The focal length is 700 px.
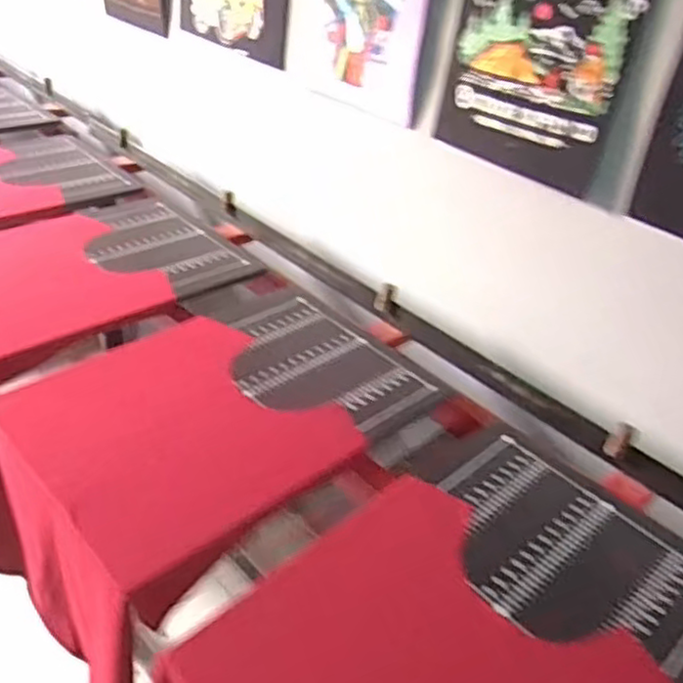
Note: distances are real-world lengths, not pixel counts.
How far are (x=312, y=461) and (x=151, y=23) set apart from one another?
1.477m

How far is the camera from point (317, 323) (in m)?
1.310

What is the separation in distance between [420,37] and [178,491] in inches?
34.74

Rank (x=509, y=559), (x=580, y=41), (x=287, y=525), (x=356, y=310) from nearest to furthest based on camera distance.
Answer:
(x=509, y=559), (x=580, y=41), (x=356, y=310), (x=287, y=525)

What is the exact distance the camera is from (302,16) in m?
1.441

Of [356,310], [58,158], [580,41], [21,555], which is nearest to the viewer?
[580,41]

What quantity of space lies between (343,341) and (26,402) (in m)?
0.543

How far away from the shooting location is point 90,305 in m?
1.286

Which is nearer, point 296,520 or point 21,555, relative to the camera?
point 21,555

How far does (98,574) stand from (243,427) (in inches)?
11.70

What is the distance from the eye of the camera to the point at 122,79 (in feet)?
7.042

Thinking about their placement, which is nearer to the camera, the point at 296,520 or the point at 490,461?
the point at 490,461

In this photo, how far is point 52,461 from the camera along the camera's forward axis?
959 mm

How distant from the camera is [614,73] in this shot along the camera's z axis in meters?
1.006

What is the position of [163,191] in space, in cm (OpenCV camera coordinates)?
(-49.2, -41.6, 190.0)

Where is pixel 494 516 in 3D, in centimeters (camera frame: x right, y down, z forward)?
(20.3, 23.1, 96.3)

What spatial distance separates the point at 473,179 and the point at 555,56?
0.991 ft

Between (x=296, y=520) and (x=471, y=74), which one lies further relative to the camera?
(x=296, y=520)

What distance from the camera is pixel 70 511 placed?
90.2 cm

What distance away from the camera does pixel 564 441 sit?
1140mm

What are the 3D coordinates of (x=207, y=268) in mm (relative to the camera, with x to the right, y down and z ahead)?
(-283, -155, 1464)

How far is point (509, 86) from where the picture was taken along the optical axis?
112.3 cm

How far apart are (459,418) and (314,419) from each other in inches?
11.82
